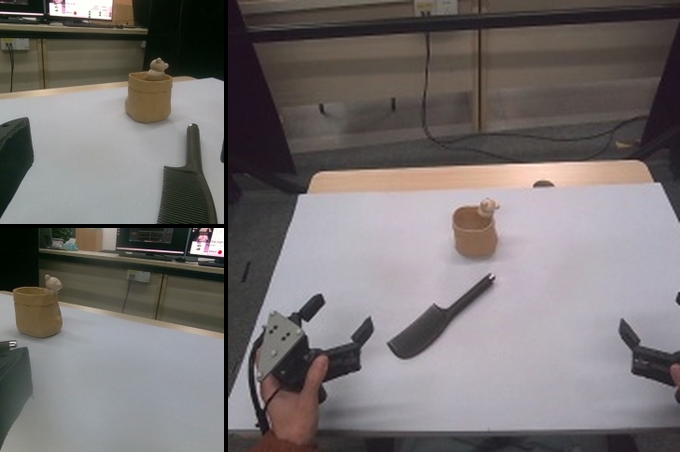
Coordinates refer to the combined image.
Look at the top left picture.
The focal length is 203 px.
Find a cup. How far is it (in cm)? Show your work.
Pixel: (148, 97)
Edge pixels: (147, 123), (149, 80)
Size in the image = √((149 − 147)² + (123 − 80)²) = 43 px
Actual size ≈ 7.5 cm
Distance from the camera = focal length × actual size / size in the image = 203 × 7.5 / 43 = 35.4 cm
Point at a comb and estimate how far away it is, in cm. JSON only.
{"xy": [187, 186], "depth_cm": 21.8}
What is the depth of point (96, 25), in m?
1.720
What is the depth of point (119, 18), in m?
2.128
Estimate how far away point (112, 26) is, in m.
1.773
